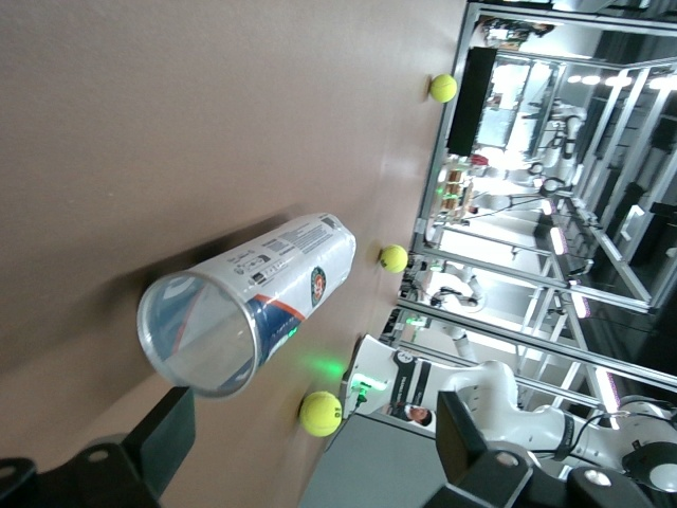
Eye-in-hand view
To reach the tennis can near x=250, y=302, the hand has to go left.
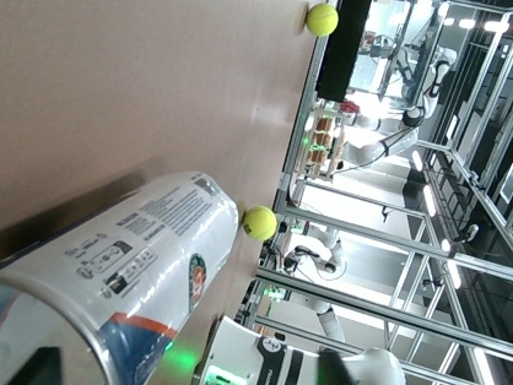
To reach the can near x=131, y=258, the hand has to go left.
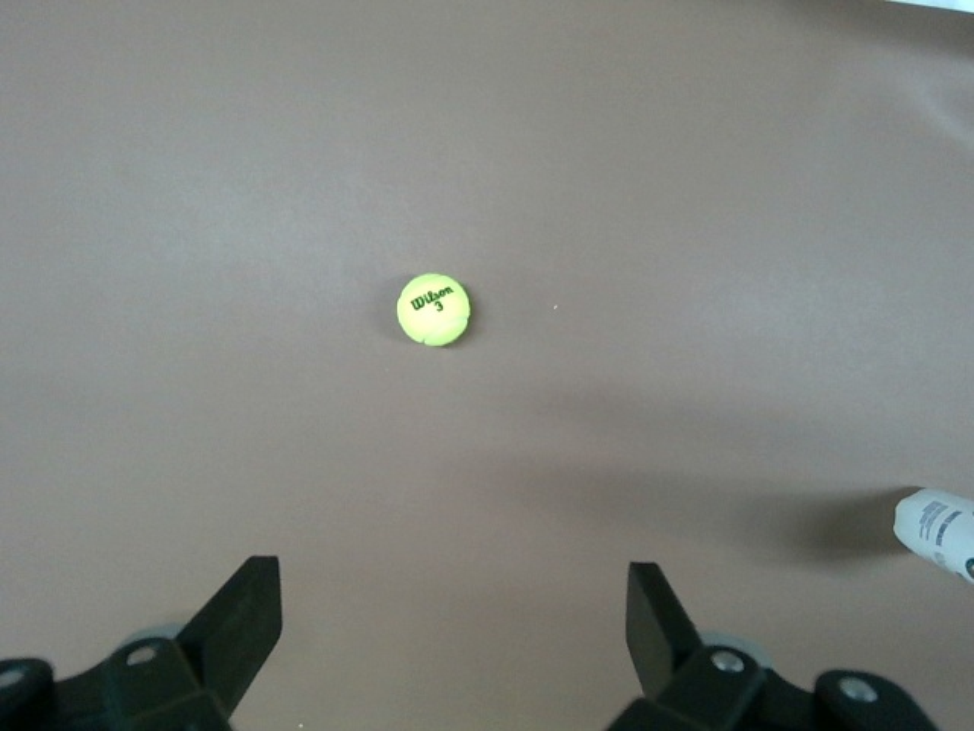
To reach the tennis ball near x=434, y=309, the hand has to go left.
